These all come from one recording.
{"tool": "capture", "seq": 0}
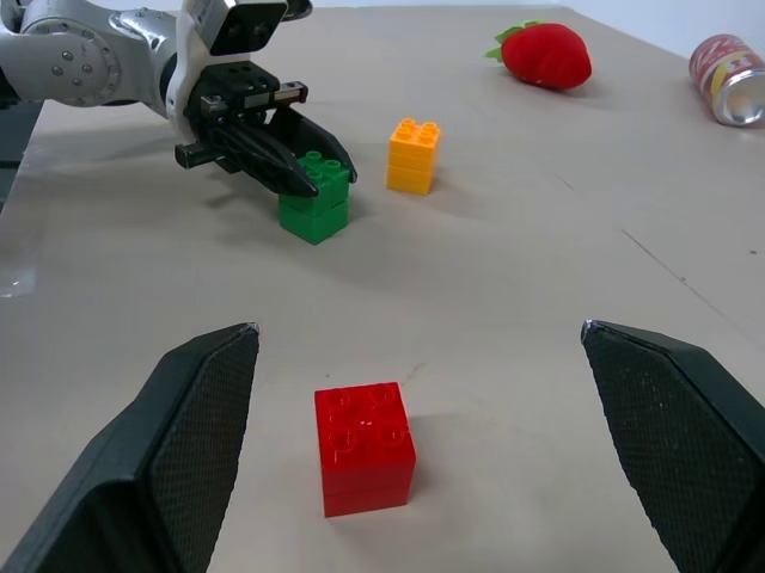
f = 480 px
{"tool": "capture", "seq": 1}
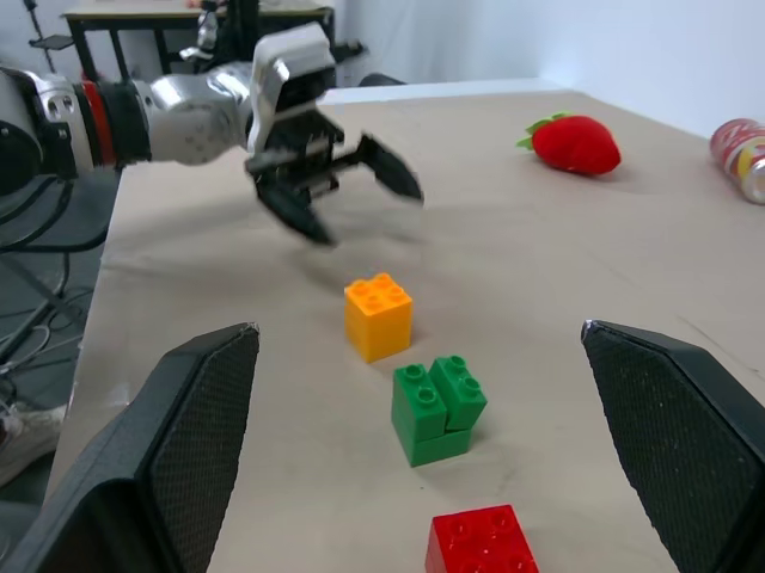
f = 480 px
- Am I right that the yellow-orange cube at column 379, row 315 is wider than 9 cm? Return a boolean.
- false
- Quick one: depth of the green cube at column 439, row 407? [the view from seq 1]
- 20.6 cm or so.
